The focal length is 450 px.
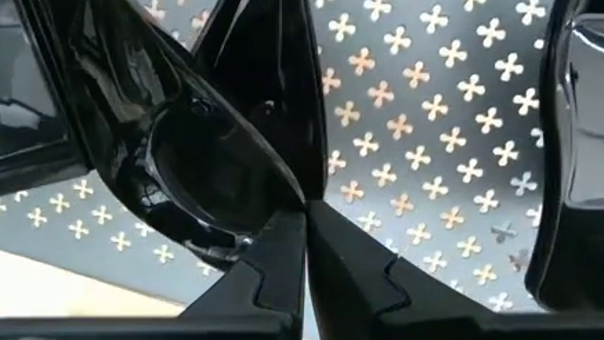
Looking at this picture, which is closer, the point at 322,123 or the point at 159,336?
the point at 159,336

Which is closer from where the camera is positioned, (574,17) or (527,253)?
(574,17)

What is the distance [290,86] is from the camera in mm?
120

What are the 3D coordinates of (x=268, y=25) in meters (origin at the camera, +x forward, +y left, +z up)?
(0.116, 0.009, 0.038)

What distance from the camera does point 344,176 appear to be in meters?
0.143

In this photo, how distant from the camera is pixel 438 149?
13.8 cm

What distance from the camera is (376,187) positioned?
143mm

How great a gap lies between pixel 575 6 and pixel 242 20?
0.084 meters

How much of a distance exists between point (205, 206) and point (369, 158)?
0.170 feet

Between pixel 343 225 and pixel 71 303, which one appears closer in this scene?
pixel 343 225

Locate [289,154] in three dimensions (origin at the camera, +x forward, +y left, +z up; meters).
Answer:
(0.124, 0.004, 0.005)

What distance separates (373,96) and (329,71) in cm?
1.5

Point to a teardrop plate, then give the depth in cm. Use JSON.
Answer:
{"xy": [184, 151], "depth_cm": 12.3}

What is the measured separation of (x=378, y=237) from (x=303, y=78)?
59 mm

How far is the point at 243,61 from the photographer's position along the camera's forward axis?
0.390 ft

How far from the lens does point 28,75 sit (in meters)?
0.123

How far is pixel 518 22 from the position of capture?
12.5 cm

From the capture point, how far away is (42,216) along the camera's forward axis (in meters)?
0.156
